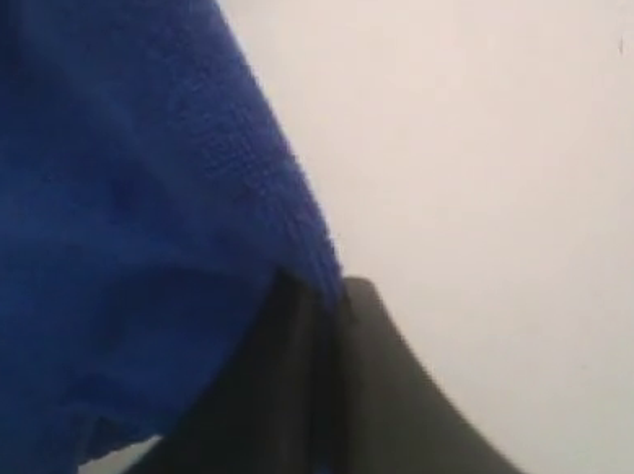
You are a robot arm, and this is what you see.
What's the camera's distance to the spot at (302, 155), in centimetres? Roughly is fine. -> 26 centimetres
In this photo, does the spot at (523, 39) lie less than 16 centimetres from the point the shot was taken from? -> no
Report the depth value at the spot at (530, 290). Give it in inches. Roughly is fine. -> 12 inches
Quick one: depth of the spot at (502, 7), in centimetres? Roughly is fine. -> 32 centimetres
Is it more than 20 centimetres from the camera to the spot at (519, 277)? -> yes
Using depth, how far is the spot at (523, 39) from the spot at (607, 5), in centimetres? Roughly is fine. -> 6 centimetres
